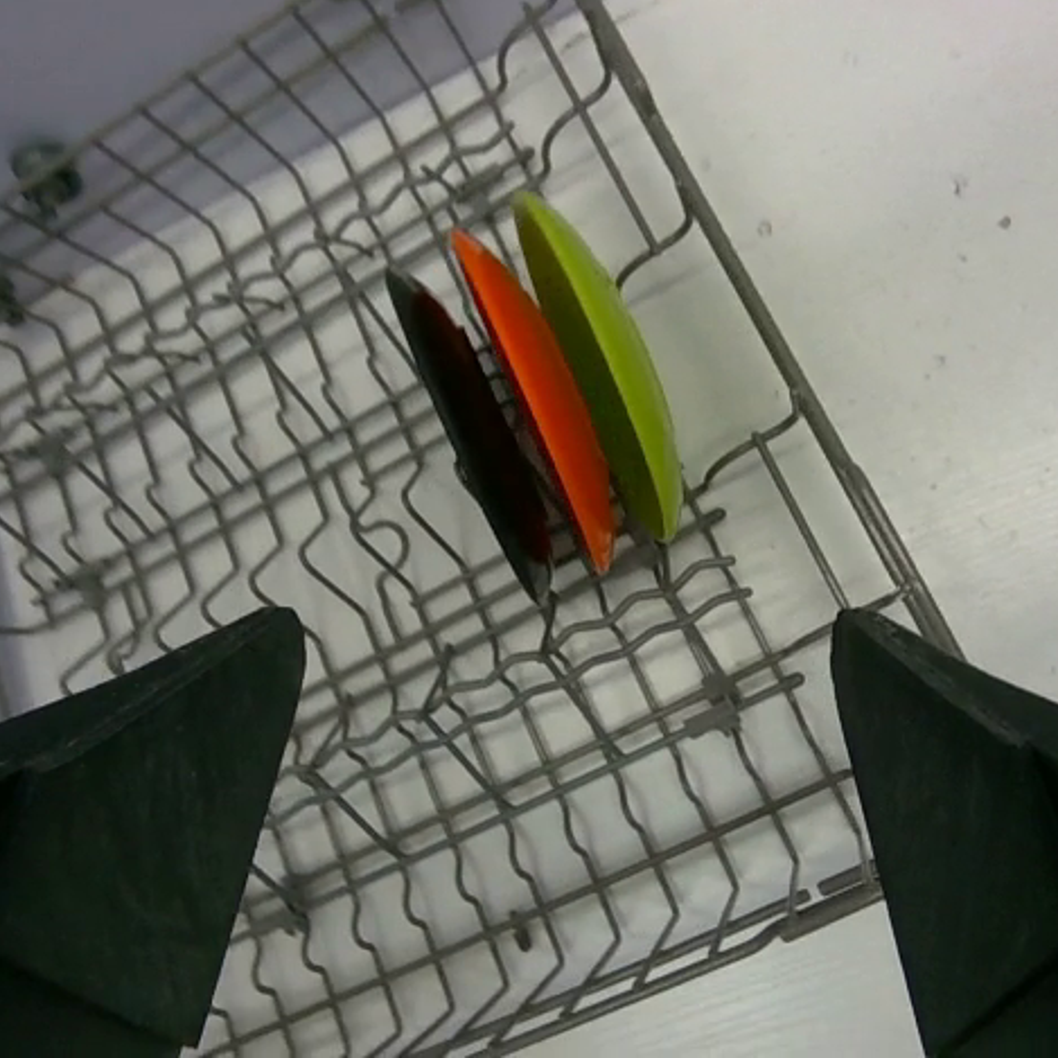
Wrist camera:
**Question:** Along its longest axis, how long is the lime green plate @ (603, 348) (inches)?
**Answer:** approx. 5.0in

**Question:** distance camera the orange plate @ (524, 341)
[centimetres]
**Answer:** approx. 28.8cm

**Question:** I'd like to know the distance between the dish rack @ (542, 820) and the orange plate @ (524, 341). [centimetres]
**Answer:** approx. 22.8cm

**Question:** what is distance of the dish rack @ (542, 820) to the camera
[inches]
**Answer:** approx. 16.0in

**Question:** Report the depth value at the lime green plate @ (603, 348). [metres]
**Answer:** approx. 0.285m

